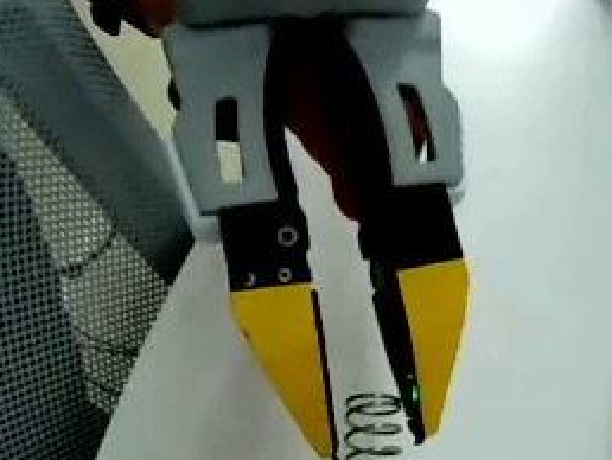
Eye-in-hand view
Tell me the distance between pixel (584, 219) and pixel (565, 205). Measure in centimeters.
1.4 centimeters
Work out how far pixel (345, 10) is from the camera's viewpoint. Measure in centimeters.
14.2 centimeters
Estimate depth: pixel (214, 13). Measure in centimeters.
13.4 centimeters
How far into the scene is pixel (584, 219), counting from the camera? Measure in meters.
0.253 meters
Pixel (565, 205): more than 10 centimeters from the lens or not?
yes
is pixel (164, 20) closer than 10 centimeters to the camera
no
